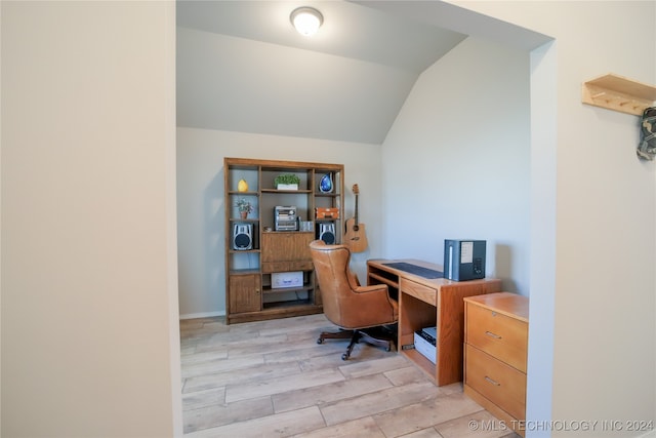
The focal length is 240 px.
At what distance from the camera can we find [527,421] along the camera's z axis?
4.10ft

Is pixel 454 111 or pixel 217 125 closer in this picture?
pixel 454 111

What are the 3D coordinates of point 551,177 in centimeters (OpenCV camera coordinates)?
(103, -19, 112)

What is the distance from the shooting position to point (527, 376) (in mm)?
1279

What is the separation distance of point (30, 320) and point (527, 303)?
227cm

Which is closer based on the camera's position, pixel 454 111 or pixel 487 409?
pixel 487 409

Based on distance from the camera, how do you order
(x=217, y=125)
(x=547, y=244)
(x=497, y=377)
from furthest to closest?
1. (x=217, y=125)
2. (x=497, y=377)
3. (x=547, y=244)

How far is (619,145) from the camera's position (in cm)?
126

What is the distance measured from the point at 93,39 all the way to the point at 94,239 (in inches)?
20.2

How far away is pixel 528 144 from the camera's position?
1.79 m

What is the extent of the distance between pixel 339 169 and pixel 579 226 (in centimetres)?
246

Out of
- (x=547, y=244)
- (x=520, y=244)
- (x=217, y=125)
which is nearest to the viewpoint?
(x=547, y=244)

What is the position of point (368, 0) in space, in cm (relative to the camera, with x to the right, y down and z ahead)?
(15, -82, 92)

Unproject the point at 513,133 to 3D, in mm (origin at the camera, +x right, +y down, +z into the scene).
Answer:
(1449, -666, 1914)

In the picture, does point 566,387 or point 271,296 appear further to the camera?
point 271,296

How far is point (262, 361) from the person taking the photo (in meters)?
2.11

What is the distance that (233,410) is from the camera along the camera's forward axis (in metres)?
1.55

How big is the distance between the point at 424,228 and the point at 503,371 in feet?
5.43

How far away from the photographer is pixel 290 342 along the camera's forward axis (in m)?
2.43

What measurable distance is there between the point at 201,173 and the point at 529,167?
333cm

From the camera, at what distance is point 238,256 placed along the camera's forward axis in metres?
3.21

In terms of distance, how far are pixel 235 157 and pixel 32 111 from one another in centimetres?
268

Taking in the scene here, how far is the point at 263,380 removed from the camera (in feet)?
6.08
